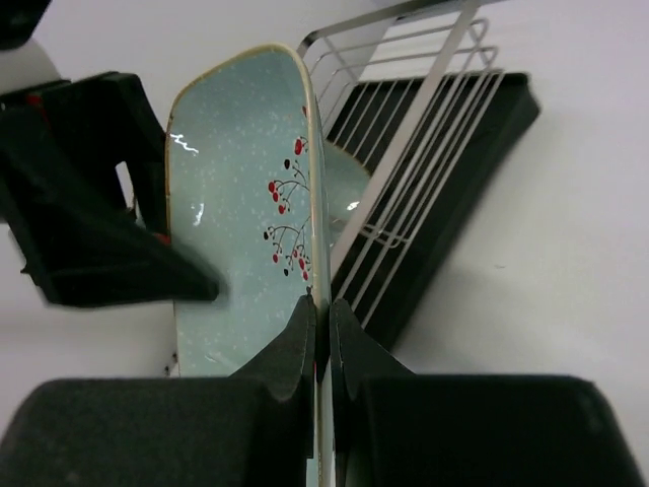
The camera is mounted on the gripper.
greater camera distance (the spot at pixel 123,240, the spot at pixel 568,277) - the spot at pixel 568,277
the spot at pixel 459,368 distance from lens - 34.9 cm
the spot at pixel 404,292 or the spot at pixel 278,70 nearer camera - the spot at pixel 278,70
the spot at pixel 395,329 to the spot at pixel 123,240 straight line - 25.8 cm
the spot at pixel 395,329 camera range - 37.7 cm
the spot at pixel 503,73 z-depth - 38.1 cm
